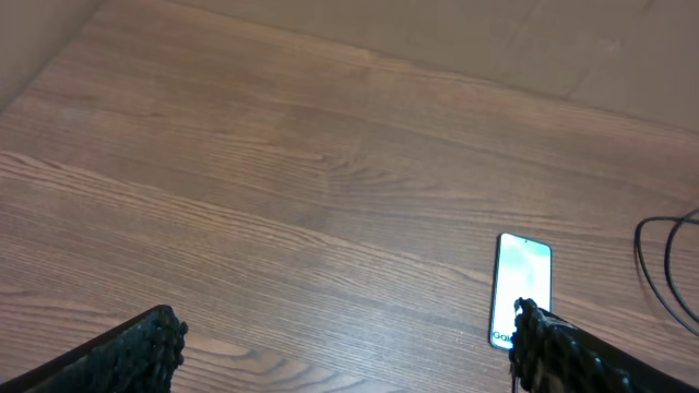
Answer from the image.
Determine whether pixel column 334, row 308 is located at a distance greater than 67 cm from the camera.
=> no
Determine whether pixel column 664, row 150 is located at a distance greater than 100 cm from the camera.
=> no
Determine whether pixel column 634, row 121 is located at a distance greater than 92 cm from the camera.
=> no
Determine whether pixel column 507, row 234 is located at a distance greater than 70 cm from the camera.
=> no
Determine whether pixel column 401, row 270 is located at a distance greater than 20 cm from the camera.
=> yes
